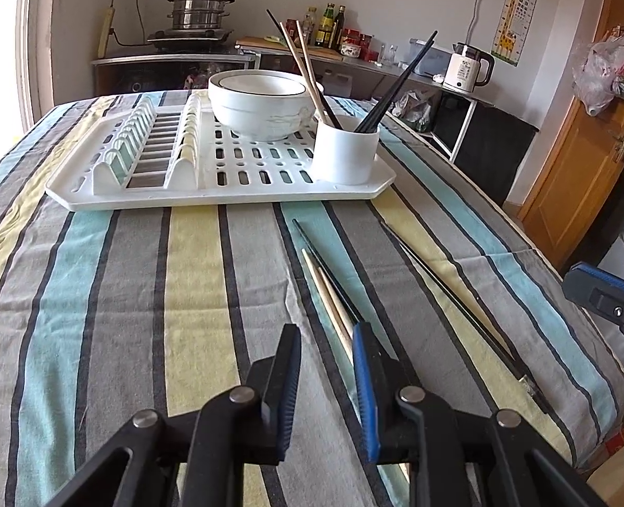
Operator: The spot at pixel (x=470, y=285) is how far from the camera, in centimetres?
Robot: Approximately 27.0 cm.
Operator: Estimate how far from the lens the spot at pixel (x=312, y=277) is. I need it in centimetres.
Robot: Approximately 24.1 cm.
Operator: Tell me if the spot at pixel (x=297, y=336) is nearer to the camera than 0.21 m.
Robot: Yes.
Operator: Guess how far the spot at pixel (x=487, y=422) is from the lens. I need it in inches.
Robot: Approximately 2.5 in.
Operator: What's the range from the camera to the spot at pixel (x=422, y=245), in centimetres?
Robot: Approximately 30.1 cm.
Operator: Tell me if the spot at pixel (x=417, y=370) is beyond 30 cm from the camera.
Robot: No.
